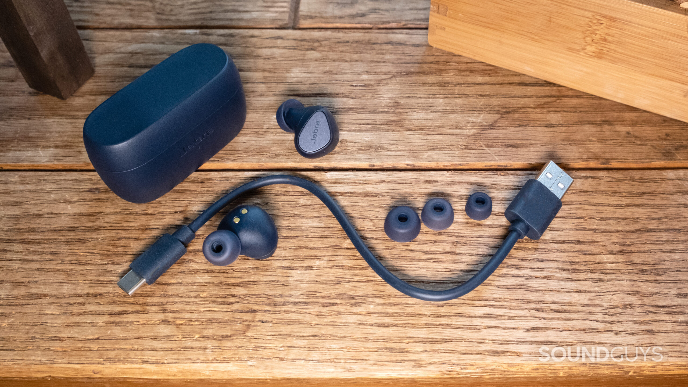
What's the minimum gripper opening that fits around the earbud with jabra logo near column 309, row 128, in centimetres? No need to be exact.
2
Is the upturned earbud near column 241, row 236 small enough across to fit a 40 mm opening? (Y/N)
Y.
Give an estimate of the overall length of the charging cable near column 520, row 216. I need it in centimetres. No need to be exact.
16
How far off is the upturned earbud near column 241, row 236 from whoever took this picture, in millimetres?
219
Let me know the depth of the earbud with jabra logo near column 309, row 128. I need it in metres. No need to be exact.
0.24
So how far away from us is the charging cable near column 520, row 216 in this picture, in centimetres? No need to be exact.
22
